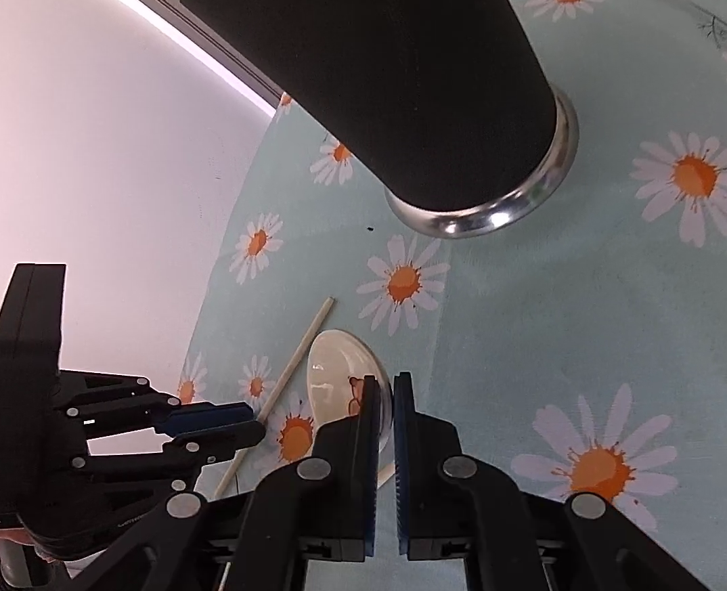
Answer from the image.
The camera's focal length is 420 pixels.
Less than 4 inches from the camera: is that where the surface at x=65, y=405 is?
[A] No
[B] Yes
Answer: [A] No
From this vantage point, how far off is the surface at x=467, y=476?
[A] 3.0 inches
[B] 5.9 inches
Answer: [A] 3.0 inches
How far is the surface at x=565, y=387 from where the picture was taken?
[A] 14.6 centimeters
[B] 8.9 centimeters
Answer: [A] 14.6 centimeters
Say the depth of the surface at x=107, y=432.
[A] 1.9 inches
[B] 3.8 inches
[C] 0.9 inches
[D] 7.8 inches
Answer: [D] 7.8 inches
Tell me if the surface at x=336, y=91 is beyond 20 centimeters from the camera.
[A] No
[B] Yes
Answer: [A] No
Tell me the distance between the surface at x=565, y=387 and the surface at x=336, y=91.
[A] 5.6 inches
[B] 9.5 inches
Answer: [A] 5.6 inches
